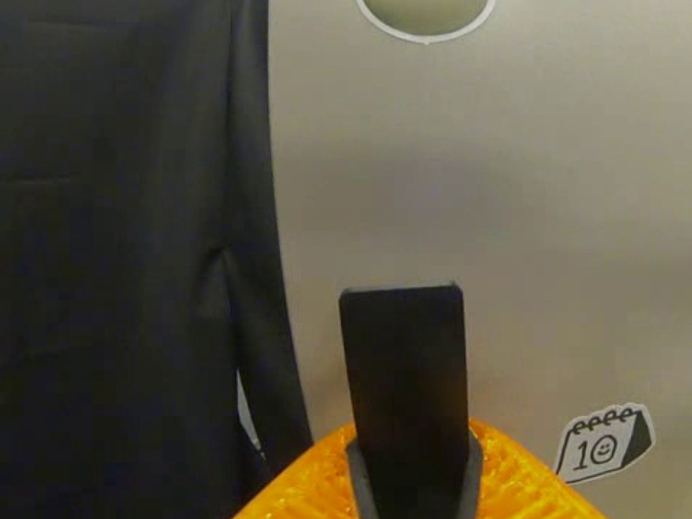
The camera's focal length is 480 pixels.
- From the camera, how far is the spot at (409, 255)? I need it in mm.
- 148 millimetres
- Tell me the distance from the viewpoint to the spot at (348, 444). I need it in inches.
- 4.8 inches
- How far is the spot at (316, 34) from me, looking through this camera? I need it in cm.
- 14.4 centimetres
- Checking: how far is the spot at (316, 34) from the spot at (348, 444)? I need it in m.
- 0.149 metres
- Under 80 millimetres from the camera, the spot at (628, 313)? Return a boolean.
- False
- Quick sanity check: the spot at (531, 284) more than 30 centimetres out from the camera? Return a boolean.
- False
